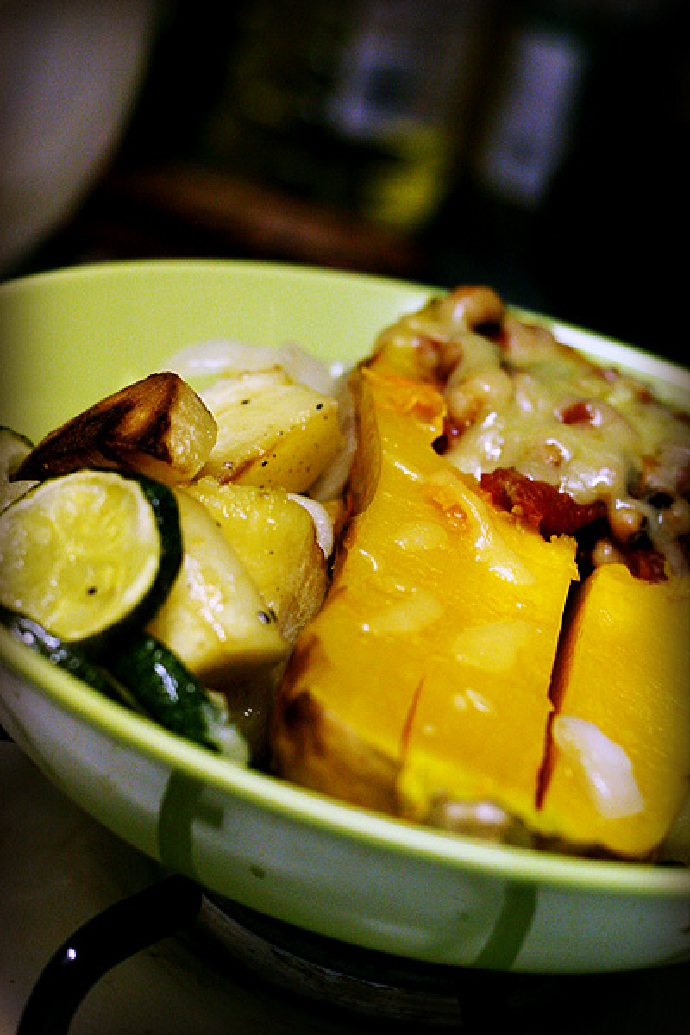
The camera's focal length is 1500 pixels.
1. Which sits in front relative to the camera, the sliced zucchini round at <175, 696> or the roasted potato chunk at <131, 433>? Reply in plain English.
The closer one is the sliced zucchini round.
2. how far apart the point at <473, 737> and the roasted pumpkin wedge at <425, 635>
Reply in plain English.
Estimated: 27 mm.
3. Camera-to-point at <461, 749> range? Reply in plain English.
Its depth is about 279 mm.
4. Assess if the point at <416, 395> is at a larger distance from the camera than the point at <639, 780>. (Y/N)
Y
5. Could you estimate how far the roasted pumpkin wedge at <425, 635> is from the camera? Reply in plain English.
Roughly 300 mm from the viewpoint.
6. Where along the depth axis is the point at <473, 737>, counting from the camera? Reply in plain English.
Its depth is about 282 mm.
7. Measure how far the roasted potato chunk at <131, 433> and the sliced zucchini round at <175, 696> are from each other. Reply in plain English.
It's about 70 mm.
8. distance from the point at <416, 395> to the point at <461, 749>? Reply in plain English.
Somewhere around 128 mm.
